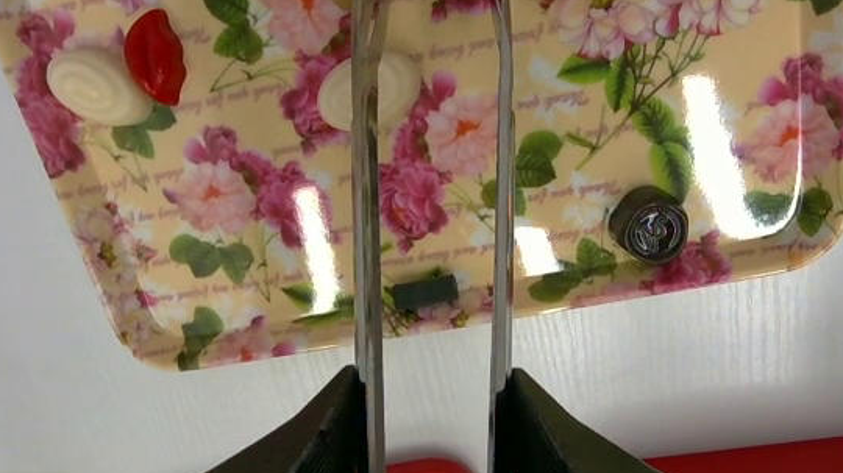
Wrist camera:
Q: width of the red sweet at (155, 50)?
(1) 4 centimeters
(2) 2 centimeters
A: (2) 2 centimeters
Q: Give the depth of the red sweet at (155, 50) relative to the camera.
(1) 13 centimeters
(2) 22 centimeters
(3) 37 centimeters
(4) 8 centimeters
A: (2) 22 centimeters
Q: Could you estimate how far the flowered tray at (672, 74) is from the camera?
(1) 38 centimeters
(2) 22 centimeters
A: (2) 22 centimeters
